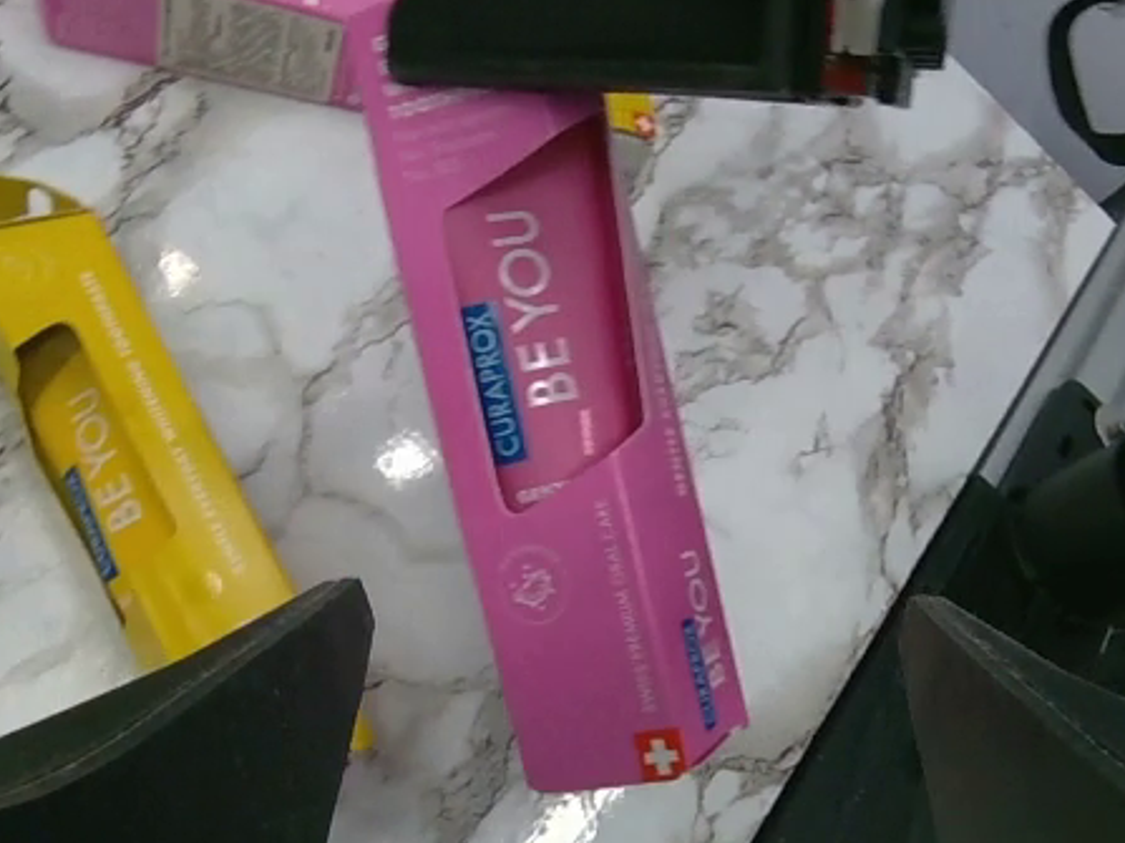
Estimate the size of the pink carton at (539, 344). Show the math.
Real size ≈ 13.5 cm
Edge pixels: (480, 91), (642, 782)
Apparent size = sqrt((642 - 480)^2 + (782 - 91)^2) = 710 px
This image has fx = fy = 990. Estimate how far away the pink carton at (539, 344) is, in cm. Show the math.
Distance from the camera = focal length * real size / apparent size = 990 * 13.5 / 710 = 18.8 cm
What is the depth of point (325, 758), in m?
0.13
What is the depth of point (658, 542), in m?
0.19
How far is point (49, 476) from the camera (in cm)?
25.5
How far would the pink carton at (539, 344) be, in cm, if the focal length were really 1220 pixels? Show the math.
Distance from the camera = focal length * real size / apparent size = 1220 * 13.5 / 710 = 23.2 cm
